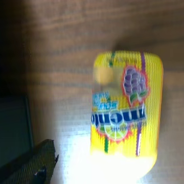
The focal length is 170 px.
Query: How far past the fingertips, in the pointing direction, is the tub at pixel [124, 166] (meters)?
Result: 0.014 meters
